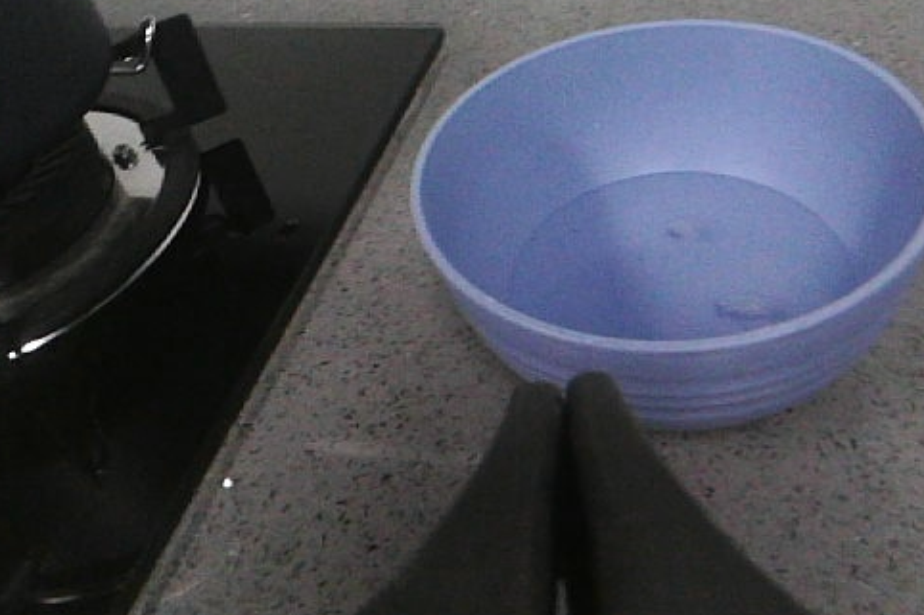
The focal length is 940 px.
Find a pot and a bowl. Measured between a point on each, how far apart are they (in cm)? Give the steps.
Pot: pixel (27, 33), depth ≈ 30.7 cm
Bowl: pixel (691, 209), depth ≈ 33.3 cm
Gap across the image ≈ 22.6 cm
Depth gap = 33.3 − 30.7 = 2.6 cm
Straight-line distance = √(gap across the image² + depth gap²) = √(22.6² + 2.6²) = 22.7 cm
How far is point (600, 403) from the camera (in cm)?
10.4
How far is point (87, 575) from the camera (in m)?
0.26
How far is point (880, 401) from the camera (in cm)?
27.9
